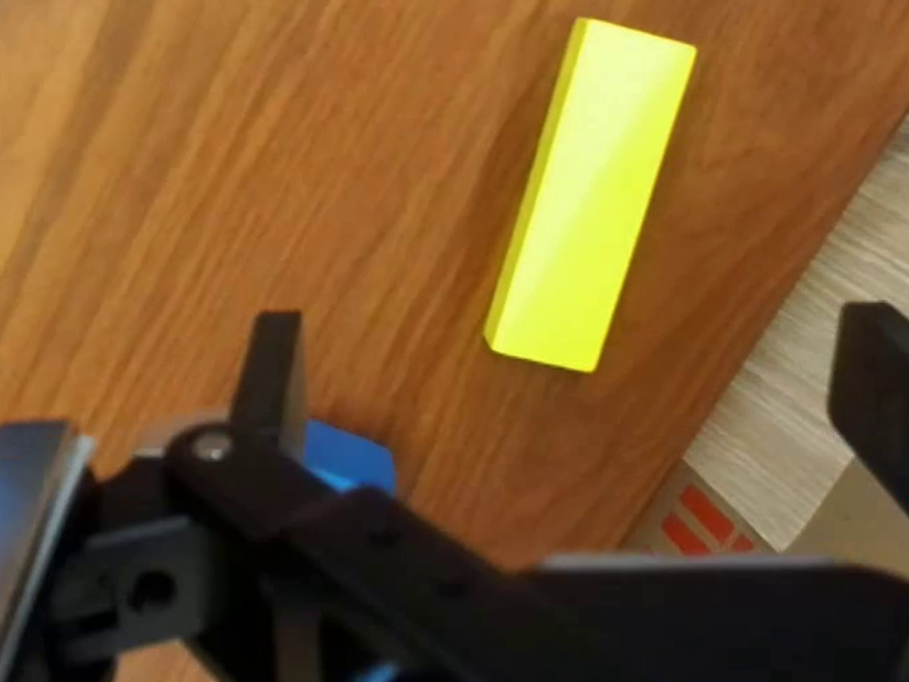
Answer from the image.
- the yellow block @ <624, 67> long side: 0.090 m
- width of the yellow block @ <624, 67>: 0.032 m
